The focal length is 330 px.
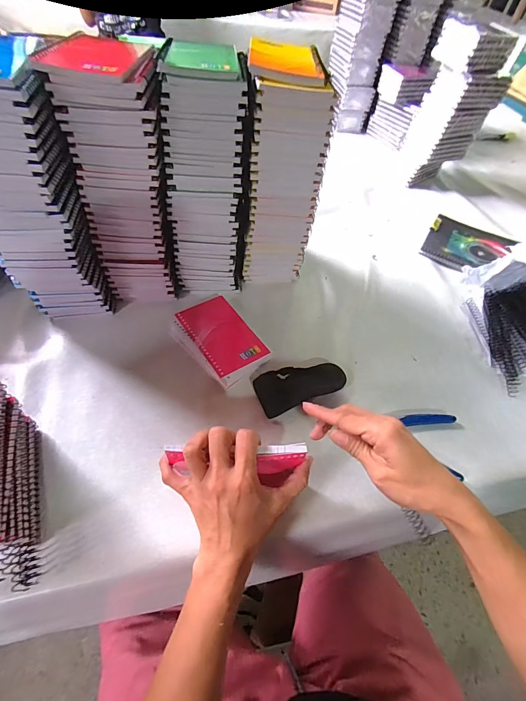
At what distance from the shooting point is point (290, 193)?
1.428 ft

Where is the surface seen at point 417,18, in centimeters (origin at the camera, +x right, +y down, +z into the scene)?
(36.5, -78.8, 79.1)

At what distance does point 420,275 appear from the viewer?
60.9 cm

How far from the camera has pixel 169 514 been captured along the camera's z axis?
34.2cm

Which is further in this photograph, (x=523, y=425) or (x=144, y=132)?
(x=523, y=425)

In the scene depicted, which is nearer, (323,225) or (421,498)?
(421,498)

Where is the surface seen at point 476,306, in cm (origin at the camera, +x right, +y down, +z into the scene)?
(35.0, -7.2, 54.7)

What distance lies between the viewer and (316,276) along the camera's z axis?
59.2cm

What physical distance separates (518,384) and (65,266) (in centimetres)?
62.4

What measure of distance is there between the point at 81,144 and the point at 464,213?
2.471 feet

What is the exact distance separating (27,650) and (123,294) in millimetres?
977

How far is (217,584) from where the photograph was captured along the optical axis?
278 millimetres

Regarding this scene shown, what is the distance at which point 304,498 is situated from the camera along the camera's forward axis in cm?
36.1

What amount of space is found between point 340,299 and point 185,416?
328 mm

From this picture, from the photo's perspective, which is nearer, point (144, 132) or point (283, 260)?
point (144, 132)

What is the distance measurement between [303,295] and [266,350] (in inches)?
6.06

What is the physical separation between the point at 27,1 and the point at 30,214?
212.1 cm

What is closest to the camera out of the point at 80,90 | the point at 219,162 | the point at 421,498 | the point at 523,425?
the point at 421,498

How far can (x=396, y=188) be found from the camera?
2.628 ft

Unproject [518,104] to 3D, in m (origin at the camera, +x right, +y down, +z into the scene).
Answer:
(1.194, -1.152, 1.560)

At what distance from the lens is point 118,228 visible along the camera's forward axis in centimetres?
43.2

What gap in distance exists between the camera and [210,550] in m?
0.290

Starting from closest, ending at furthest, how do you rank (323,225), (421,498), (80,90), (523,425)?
(421,498) < (80,90) < (523,425) < (323,225)
